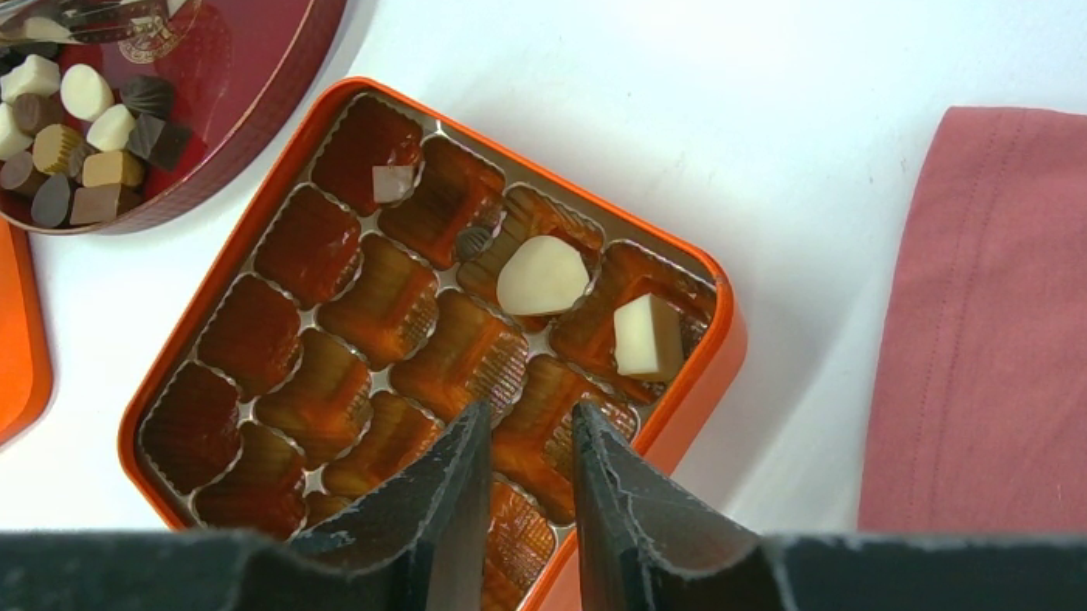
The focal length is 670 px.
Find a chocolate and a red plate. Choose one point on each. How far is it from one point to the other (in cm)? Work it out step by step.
Chocolate: pixel (158, 138), depth ≈ 35.7 cm
Red plate: pixel (241, 48), depth ≈ 36.7 cm
Offset in the image plane ≈ 6.6 cm
Depth offset = 36.7 − 35.7 = 1.0 cm
Straight-line distance = √(offset in the image plane² + depth offset²) = √(6.6² + 1.0²) = 6.7 cm
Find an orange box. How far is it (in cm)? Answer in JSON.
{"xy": [396, 321], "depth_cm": 27.9}
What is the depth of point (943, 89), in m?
0.233
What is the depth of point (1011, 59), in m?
0.227
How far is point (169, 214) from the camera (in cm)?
35.6
